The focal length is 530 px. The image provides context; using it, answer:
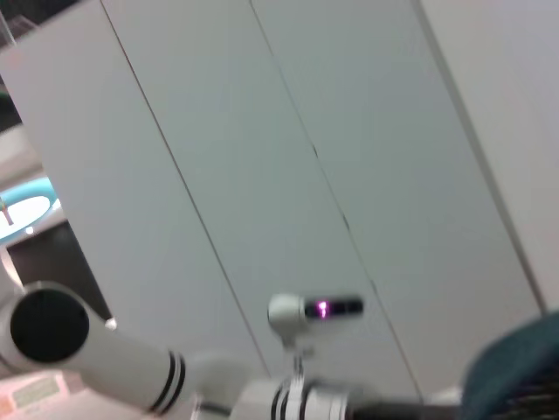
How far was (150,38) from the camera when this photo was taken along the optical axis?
136.8 centimetres

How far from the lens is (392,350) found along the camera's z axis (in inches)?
52.47

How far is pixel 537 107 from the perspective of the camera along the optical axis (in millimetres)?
813

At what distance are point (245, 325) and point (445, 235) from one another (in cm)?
56.2

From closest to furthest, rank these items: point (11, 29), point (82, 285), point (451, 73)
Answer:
point (451, 73)
point (11, 29)
point (82, 285)

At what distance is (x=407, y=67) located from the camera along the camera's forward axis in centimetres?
122.4

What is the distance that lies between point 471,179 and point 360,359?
52.2 centimetres

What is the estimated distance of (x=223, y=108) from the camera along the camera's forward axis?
134.8cm

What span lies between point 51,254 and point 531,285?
14.720 feet

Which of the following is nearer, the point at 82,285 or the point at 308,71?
the point at 308,71

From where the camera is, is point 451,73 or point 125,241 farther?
point 125,241

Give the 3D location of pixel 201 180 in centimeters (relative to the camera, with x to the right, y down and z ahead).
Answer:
(-22.1, -8.2, 138.7)

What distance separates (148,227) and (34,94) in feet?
1.586

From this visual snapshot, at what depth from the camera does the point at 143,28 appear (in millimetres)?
1369

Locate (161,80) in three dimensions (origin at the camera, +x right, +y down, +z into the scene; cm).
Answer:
(-32.2, -33.9, 137.7)

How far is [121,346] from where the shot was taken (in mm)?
441

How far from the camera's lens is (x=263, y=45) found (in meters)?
1.304

